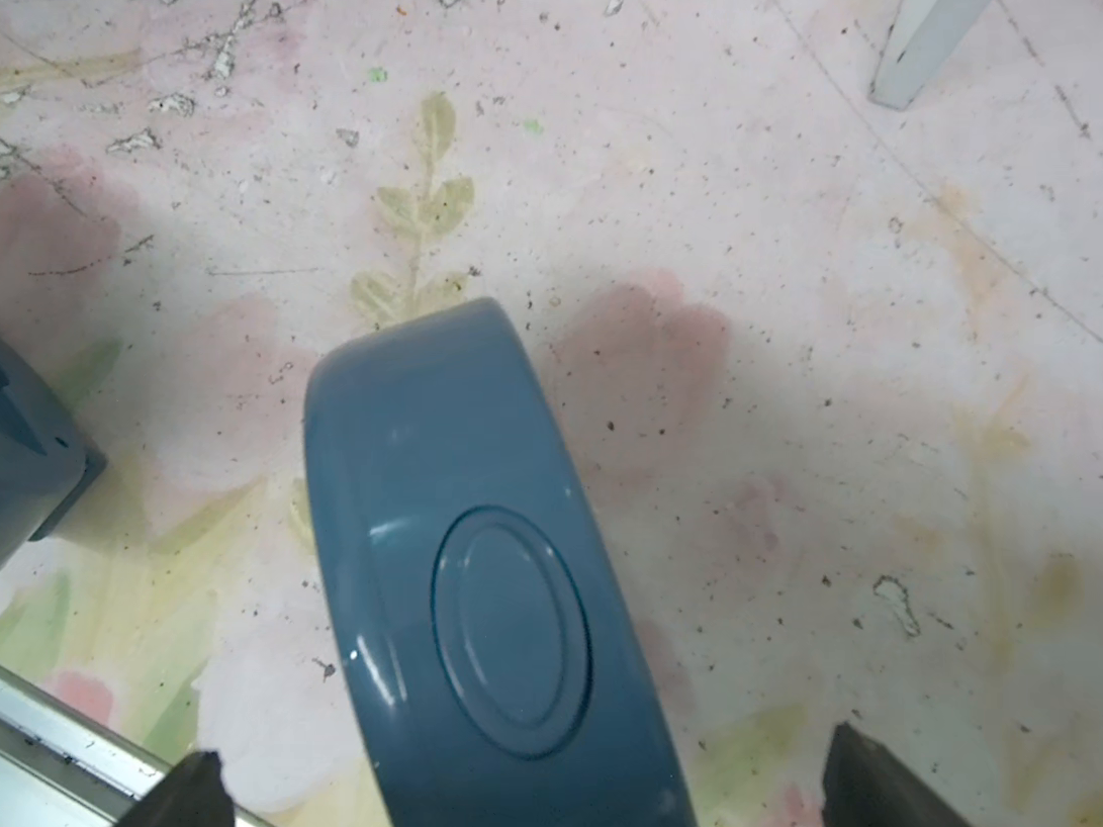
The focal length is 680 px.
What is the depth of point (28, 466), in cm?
18.1
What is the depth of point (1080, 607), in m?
0.203
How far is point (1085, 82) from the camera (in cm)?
23.3
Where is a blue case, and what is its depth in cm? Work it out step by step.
Position in the image: (495, 668)
Endpoints: (353, 697), (624, 607)
Size in the image = √((624 - 353)² + (697 - 607)²) = 286 px
Real size ≈ 3.8 cm
Distance = focal length × real size / size in the image = 680 × 3.8 / 286 = 9.0 cm
